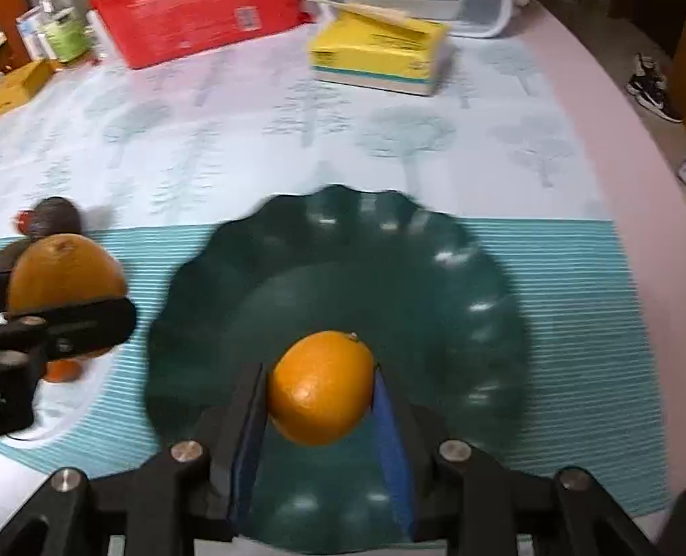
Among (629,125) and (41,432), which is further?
(629,125)

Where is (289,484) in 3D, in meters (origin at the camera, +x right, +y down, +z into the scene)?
(-0.028, 0.116, 0.207)

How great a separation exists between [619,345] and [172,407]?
0.30 m

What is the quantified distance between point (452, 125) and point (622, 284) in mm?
210

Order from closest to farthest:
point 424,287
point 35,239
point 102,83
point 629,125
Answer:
point 424,287 < point 35,239 < point 629,125 < point 102,83

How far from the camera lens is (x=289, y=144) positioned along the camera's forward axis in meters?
0.37

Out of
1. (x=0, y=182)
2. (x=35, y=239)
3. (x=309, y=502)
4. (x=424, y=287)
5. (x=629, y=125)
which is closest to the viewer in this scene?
(x=309, y=502)

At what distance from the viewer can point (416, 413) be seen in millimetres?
95

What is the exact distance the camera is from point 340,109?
0.39 metres

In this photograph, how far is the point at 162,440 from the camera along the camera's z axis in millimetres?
212

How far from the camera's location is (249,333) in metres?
0.26

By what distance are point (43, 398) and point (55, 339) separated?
241 mm

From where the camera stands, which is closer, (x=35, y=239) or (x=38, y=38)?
(x=35, y=239)

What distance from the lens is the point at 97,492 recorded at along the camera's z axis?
63 millimetres

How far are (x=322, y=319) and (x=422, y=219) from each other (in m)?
0.10

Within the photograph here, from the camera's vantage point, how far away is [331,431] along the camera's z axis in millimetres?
111

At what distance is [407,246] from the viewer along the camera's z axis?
27.6 centimetres

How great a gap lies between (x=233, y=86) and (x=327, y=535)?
0.46 meters

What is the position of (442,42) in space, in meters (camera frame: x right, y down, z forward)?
(0.112, -0.254, 0.382)

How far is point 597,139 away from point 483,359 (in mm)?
275

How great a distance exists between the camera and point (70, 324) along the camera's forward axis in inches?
3.96

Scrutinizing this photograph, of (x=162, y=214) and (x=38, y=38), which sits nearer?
(x=162, y=214)

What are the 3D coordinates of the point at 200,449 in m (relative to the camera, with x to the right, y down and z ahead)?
(-0.029, 0.036, 0.077)
